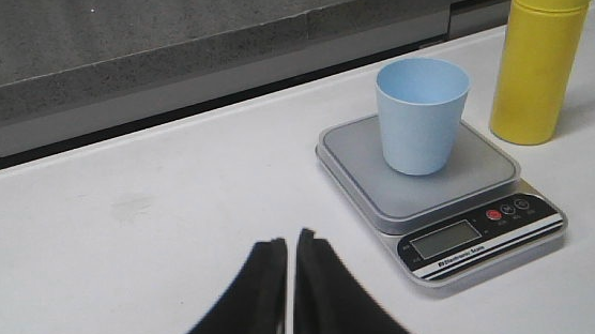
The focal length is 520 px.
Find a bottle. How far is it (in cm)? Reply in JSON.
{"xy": [550, 0], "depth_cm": 43.8}
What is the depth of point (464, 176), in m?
0.46
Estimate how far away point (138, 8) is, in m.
0.67
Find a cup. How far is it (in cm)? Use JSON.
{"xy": [422, 91], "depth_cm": 46.5}
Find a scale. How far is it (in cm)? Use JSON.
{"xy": [460, 222], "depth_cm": 43.6}
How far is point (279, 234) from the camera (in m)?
0.47
